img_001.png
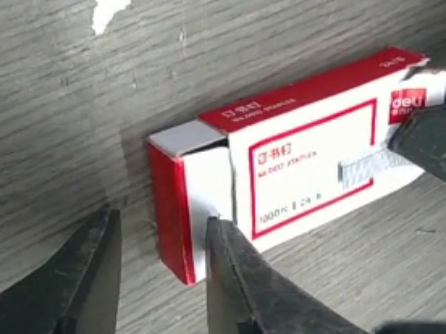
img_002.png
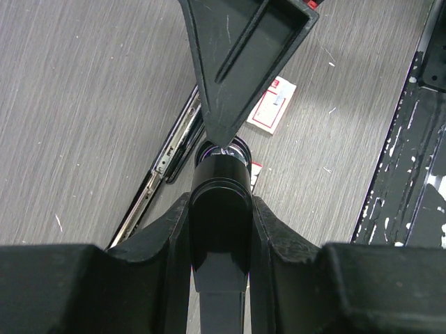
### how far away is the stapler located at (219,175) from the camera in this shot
11.8 centimeters.

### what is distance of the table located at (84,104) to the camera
36.9 centimeters.

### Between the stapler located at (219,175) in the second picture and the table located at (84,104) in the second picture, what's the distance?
32.5 centimeters.

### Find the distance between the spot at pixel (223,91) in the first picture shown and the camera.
15.7 centimeters.

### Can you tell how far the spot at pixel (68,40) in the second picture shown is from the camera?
37.1 centimeters.

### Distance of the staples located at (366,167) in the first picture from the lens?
17.5 centimeters.

